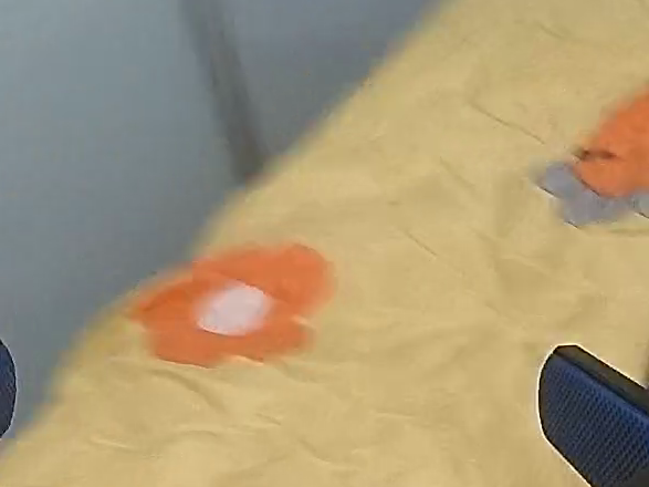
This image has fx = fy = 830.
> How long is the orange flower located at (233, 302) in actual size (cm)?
10.5
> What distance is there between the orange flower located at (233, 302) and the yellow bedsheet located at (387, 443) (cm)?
12.7
